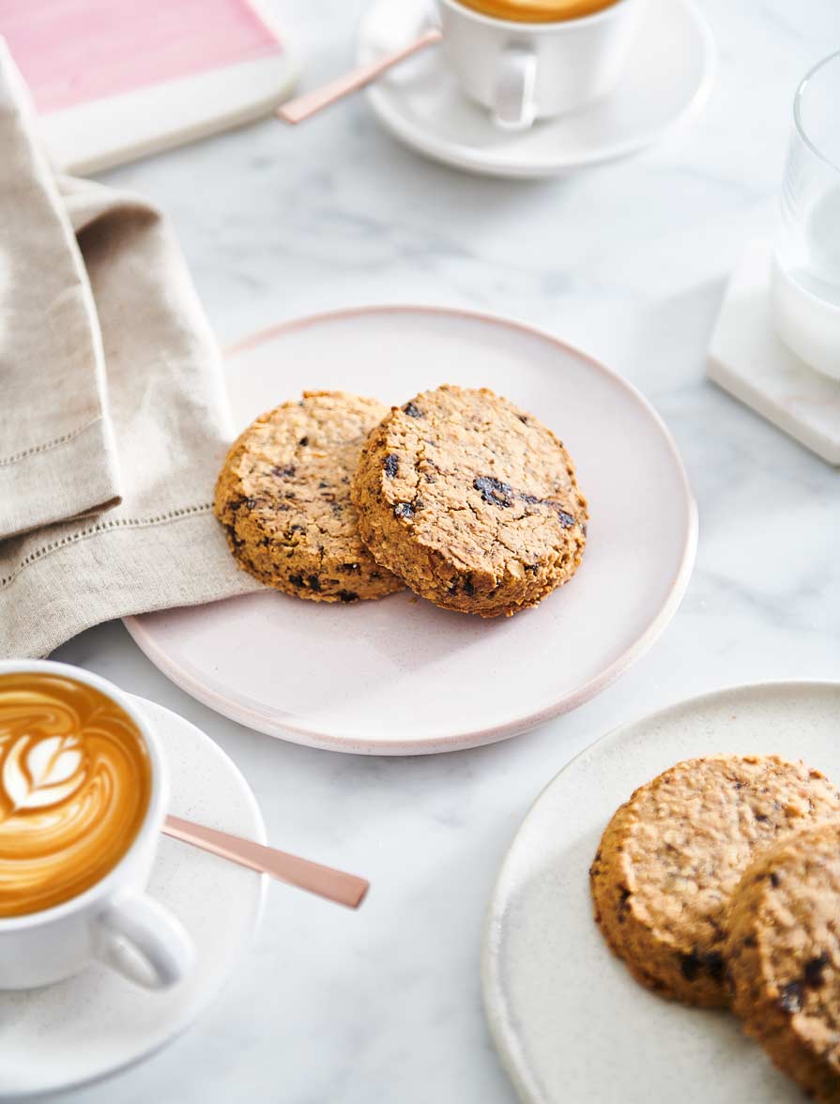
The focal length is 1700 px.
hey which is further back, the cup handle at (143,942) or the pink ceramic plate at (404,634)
pink ceramic plate
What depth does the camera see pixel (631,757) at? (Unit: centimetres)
59.9
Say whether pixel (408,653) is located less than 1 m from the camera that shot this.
Yes
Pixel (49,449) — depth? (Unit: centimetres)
68.1
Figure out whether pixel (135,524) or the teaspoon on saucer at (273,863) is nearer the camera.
teaspoon on saucer at (273,863)
